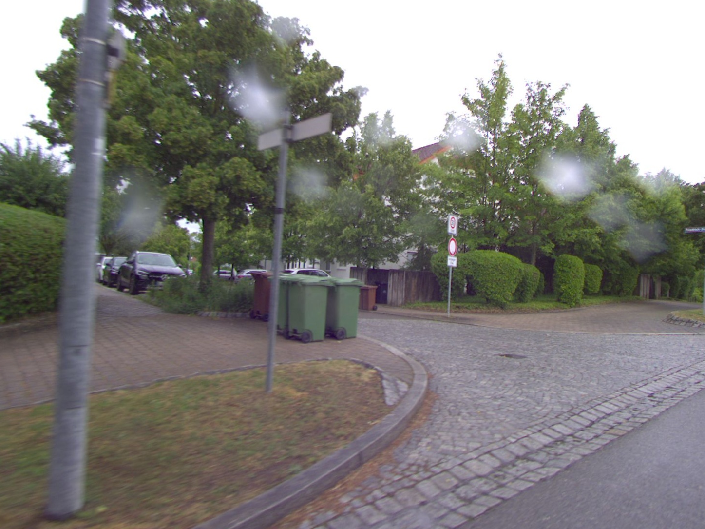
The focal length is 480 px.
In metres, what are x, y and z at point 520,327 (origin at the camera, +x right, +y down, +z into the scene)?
(4.65, 1.68, 13.23)

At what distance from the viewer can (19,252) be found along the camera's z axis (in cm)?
821

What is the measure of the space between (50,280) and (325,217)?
49.0 ft

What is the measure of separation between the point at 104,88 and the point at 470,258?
17751 millimetres

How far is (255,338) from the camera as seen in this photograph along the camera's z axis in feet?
27.0

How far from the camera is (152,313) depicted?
427 inches

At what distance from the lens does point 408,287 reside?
2052 centimetres

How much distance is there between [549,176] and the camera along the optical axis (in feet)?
72.8

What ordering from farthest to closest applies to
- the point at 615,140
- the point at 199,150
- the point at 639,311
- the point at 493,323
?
1. the point at 615,140
2. the point at 639,311
3. the point at 493,323
4. the point at 199,150

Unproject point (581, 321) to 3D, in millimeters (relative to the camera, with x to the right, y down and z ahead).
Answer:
(7011, 1686, 14560)

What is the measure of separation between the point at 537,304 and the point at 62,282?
634 inches

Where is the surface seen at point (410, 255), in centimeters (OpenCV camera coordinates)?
(383, -57, 3148)

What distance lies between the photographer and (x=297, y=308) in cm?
830

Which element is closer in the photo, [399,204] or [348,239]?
[348,239]

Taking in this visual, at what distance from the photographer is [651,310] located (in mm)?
17754

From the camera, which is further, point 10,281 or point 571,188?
point 571,188

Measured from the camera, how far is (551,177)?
18.7m

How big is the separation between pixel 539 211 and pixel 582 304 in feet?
14.5

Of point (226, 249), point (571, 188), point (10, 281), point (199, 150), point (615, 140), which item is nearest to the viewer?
point (10, 281)

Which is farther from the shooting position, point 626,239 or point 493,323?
point 626,239

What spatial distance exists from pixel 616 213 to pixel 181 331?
20630 mm

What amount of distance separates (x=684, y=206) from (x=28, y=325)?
89.2 feet

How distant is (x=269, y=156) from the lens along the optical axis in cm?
984
